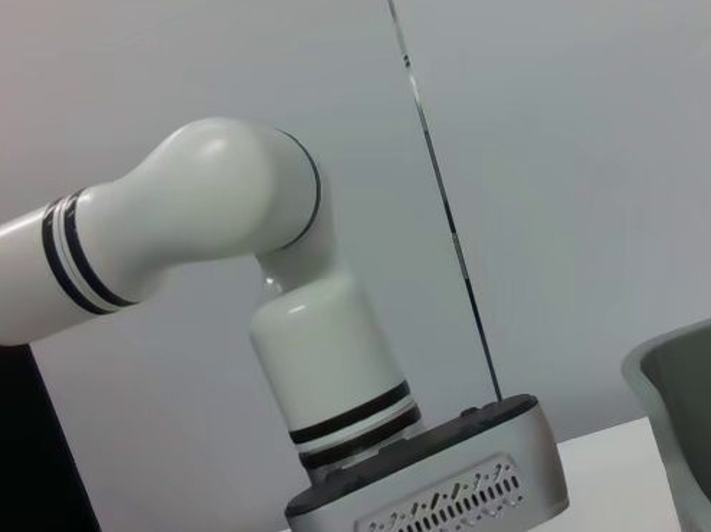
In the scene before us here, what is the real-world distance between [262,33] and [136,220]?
15.41 inches

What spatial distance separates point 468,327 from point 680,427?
1.189 ft

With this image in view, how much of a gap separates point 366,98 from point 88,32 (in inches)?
9.40

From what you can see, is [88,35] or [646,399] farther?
[88,35]

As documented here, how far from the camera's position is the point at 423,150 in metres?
0.78

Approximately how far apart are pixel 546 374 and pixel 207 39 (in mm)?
439

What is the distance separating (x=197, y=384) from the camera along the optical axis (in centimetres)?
81.3

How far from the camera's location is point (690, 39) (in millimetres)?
755

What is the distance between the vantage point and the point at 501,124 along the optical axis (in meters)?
0.78

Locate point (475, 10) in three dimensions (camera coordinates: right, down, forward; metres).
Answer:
(0.104, -0.220, 0.748)

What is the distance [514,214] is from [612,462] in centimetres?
23.6

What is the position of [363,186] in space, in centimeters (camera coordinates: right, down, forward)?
(0.7, -7.2, 78.5)

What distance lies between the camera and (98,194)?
422mm

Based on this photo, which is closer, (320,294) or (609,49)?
(320,294)

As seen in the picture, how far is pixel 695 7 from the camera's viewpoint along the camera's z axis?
74.7cm

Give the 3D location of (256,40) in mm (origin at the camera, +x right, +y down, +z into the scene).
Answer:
(-84, -193, 753)

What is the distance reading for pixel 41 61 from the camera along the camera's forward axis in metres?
0.75

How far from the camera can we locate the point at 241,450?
82.7cm

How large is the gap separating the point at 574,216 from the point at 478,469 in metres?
0.47

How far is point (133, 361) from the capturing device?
80.6cm
